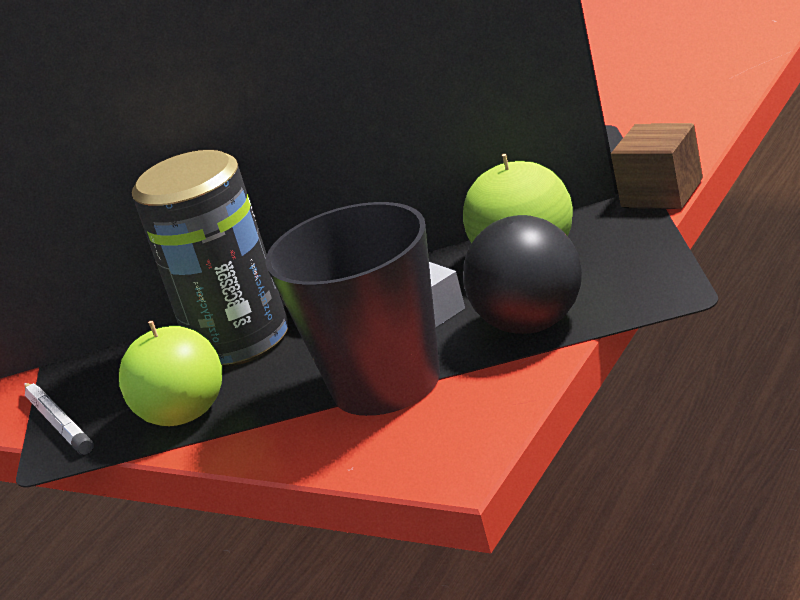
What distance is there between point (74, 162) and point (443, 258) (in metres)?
0.245

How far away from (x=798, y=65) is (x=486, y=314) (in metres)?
0.434

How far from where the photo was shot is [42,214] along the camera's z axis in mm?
994

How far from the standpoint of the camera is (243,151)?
0.997 m

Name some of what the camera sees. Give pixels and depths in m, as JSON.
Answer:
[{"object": "pencil", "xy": [59, 419], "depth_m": 0.954}, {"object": "cup", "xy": [365, 311], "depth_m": 0.846}]

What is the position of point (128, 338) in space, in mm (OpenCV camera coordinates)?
(-180, 25, 1043)

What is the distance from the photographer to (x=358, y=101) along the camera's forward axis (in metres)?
0.994

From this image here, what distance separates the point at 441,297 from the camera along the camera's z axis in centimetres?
95.7

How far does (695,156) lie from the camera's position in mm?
1030

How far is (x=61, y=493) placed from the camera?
249.5 centimetres

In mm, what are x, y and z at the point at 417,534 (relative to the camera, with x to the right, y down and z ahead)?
(9, 123, 824)

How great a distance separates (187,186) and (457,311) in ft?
0.595

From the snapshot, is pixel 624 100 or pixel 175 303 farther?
pixel 624 100

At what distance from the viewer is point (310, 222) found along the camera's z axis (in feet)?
2.978

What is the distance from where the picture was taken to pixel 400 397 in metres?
0.885

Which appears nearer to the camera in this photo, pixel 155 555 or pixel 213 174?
pixel 213 174

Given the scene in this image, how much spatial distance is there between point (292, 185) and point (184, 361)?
16.3 centimetres

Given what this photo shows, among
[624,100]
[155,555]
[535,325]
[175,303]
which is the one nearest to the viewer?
[535,325]
